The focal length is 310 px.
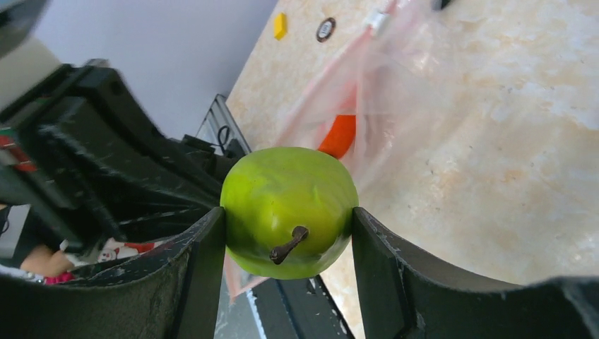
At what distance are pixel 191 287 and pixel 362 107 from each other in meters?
0.326

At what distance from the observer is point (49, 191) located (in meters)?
0.145

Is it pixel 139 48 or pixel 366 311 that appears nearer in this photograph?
pixel 366 311

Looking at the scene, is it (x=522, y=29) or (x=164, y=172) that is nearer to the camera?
(x=164, y=172)

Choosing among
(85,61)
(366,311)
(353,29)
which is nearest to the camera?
(366,311)

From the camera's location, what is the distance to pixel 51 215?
0.156 metres

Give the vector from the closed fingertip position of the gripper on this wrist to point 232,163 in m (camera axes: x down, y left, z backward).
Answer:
(-0.034, 0.113, -0.379)

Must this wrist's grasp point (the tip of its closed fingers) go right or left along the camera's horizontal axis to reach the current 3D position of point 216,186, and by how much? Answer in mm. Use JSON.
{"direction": "left", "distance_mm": 49}

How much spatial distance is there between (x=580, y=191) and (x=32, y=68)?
326 mm

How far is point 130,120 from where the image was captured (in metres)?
0.164

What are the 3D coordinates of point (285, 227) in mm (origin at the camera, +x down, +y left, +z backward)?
(21, 5, -113)

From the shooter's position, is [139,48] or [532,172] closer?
[532,172]

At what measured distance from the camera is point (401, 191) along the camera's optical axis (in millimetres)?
306

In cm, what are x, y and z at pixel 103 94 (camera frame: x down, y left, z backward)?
(-3.8, 9.8, -15.0)

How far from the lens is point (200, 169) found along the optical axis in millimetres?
193

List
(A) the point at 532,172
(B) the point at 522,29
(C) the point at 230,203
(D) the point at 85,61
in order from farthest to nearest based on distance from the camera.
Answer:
(D) the point at 85,61
(B) the point at 522,29
(A) the point at 532,172
(C) the point at 230,203

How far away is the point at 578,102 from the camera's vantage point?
215mm

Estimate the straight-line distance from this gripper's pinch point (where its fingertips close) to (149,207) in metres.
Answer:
0.096

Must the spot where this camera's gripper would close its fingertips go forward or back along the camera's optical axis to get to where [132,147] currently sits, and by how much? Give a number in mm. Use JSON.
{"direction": "forward", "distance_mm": 19}

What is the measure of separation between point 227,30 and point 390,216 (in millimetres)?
590

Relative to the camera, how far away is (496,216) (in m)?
0.236

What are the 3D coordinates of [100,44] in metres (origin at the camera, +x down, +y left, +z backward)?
(-0.257, 0.404, -0.612)

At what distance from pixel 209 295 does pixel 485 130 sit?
0.257 metres

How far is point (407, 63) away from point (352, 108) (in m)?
0.082

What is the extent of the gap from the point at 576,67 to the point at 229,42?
651mm

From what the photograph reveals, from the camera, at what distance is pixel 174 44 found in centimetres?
66.6

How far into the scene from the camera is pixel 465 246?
0.812ft
